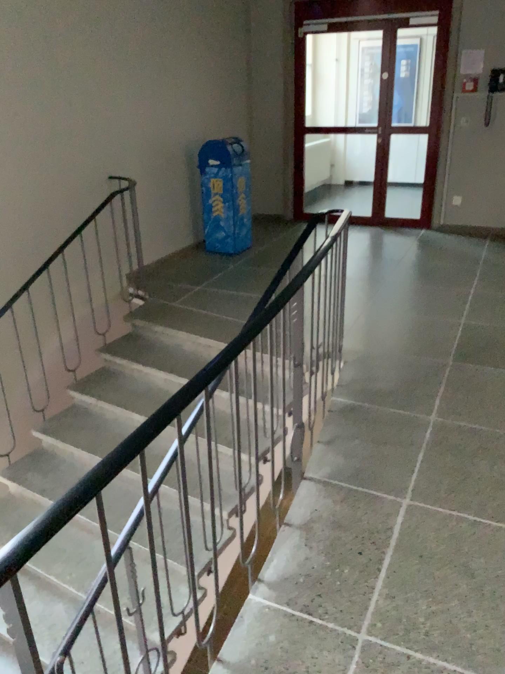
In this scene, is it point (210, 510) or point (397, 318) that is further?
point (397, 318)

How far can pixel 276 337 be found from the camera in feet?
8.91

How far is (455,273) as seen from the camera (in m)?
4.93

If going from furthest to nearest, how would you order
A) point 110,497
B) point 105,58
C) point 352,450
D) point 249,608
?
point 105,58
point 110,497
point 352,450
point 249,608

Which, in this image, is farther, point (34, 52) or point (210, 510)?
point (34, 52)

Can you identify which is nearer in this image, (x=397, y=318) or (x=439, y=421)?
(x=439, y=421)

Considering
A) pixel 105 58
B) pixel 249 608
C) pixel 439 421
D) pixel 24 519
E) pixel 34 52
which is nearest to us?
pixel 249 608

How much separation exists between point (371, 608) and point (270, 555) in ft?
1.30

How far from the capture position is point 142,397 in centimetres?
394

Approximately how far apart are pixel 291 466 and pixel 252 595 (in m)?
0.61

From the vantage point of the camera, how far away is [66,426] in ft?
12.9

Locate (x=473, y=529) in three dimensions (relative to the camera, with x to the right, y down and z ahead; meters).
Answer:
(0.84, 0.75, 2.13)

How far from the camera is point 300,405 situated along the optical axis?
233 centimetres

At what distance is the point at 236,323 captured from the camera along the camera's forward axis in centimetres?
407

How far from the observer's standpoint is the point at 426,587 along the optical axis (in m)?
1.89

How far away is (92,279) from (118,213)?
71cm

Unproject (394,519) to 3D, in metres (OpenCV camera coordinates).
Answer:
(0.56, 0.74, 2.19)

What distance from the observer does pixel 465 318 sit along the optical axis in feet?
13.2

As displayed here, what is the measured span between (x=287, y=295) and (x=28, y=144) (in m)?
2.57

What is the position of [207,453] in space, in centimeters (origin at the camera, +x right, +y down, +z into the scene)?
(-17, 47, 216)

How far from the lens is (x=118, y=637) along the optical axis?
4.47ft

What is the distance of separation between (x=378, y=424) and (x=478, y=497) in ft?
2.10

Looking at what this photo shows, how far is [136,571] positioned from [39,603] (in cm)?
65
